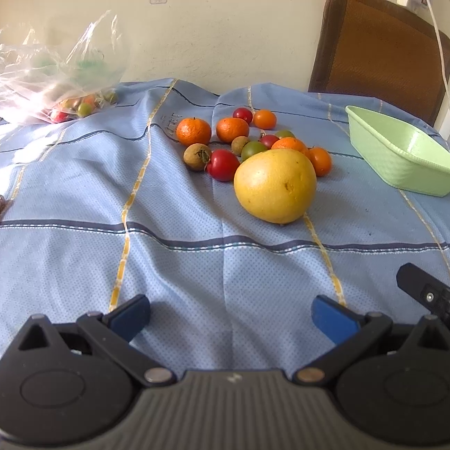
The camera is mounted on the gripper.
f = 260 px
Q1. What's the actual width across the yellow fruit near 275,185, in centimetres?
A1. 5.8

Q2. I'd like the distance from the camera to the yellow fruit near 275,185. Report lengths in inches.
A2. 6.4

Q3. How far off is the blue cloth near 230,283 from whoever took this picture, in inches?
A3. 6.3

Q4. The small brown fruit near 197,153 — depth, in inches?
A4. 8.9

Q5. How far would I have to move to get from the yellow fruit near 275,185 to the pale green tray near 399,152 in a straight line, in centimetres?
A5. 17.0

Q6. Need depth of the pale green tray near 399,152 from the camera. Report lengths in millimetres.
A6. 222

